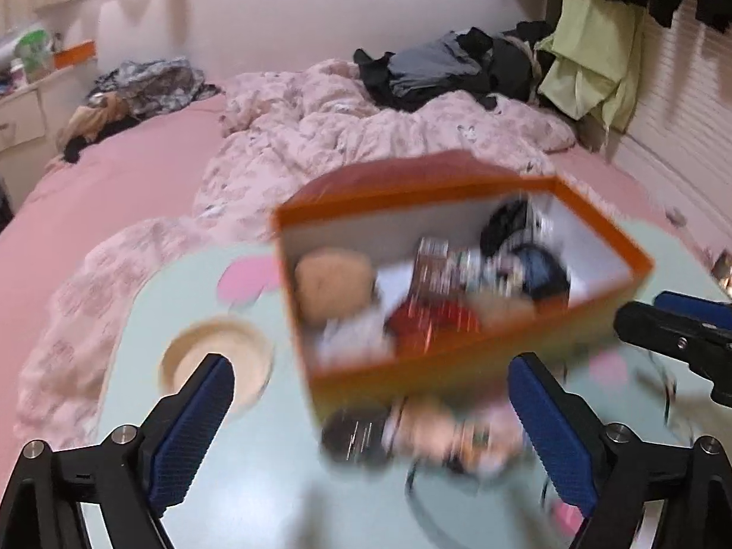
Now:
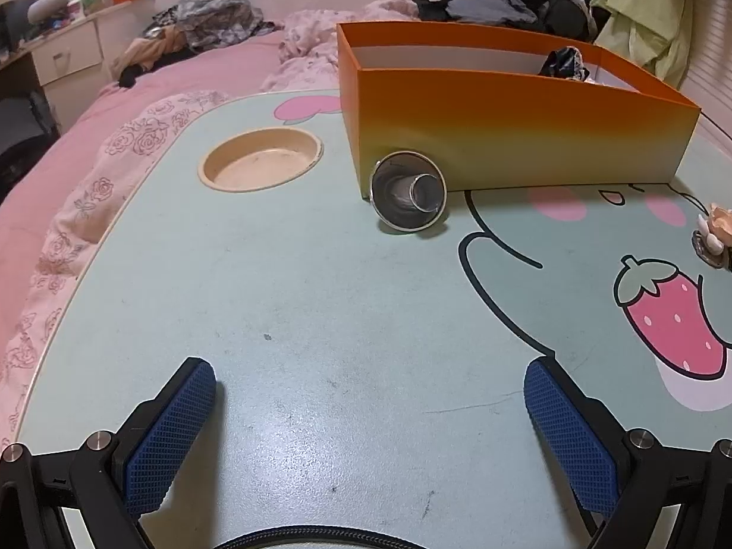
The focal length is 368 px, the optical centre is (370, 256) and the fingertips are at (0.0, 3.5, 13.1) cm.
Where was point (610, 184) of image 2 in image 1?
[552, 350]
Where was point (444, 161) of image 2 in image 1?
[390, 396]
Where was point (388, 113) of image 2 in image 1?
[330, 388]
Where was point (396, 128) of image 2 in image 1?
[340, 394]
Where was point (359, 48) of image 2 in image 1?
[293, 231]
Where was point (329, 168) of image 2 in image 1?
[281, 388]
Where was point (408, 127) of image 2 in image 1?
[351, 392]
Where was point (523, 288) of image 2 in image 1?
[464, 515]
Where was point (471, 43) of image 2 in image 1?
[414, 204]
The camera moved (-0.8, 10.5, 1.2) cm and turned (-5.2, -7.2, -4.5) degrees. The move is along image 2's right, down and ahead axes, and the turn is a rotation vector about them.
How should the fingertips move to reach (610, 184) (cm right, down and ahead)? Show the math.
Same point in image 1: (552, 350)
Lens distortion: too large to triangulate
Estimated depth ~ 19.8 cm
Right of the camera ~ 15.5 cm
Down from the camera ~ -4.7 cm
From the fingertips = (right, down, depth) - fingertips = (15.5, -4.7, 19.8) - (0.0, 3.5, 13.1) = (15.5, -8.2, 6.7) cm
Between the fingers? no
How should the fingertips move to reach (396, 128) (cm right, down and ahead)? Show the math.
Same point in image 1: (340, 394)
Lens distortion: small
With the camera's turn undone = (340, 394) rotated by (5.2, 7.2, 4.5) degrees = (377, 356)
Parallax in y = 356 - 128 = 228 px
Pixels from centre = 356 - 256 = 100 px
Depth = (focal length * move down - pixels from centre * move ahead) / parallax = (368 * 10.5 - 100 * 1.2) / 228 = (3864 - 120) / 228 = 3744 / 228 = 16.4 cm
Right of the camera ~ 1.2 cm
Down from the camera ~ -5.9 cm
From the fingertips = (right, down, depth) - fingertips = (1.2, -5.9, 16.4) - (0.0, 3.5, 13.1) = (1.2, -9.4, 3.3) cm
Between the fingers? no
